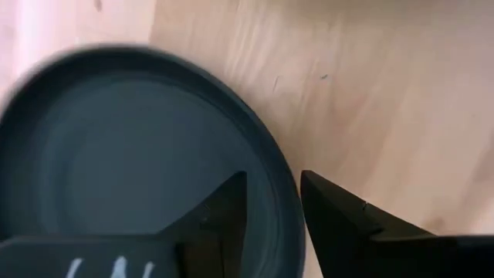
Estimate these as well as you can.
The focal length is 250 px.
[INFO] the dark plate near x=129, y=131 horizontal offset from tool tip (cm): left 8
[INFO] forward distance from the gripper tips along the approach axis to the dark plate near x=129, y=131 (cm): 5
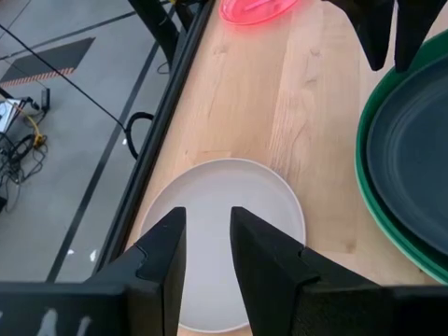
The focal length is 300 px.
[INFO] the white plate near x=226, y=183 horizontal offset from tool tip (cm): right 4
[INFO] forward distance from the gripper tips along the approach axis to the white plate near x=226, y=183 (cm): 24
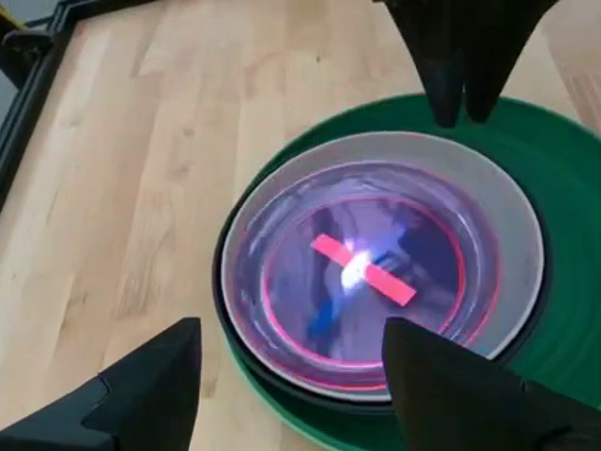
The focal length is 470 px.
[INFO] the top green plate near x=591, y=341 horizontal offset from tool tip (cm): right 17
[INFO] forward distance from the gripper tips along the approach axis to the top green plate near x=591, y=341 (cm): 12
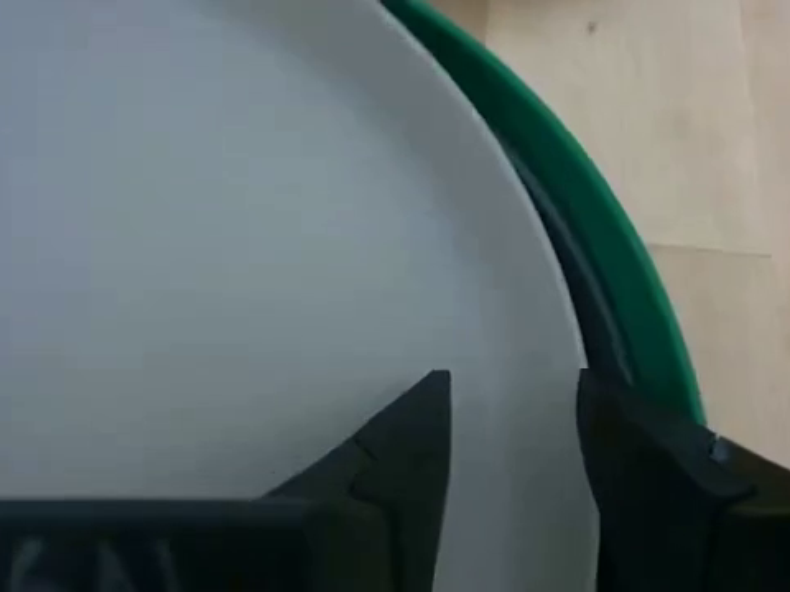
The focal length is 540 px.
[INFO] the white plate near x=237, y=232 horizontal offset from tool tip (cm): left 6
